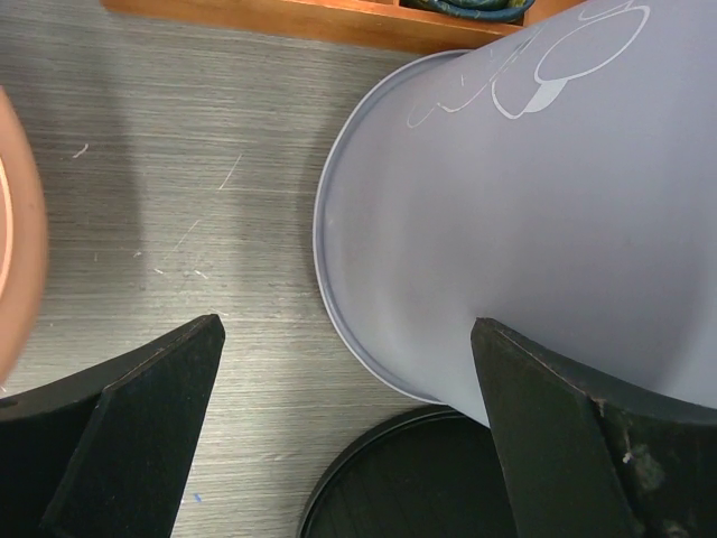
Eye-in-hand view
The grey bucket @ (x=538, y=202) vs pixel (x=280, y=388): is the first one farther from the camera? no
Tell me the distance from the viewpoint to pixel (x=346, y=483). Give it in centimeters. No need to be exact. ~31 cm
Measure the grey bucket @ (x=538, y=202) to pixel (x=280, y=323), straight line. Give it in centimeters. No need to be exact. ~22 cm
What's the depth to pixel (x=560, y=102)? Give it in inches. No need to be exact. ~5 in
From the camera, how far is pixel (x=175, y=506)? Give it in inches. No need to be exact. ~4 in
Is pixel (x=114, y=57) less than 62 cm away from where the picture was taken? yes
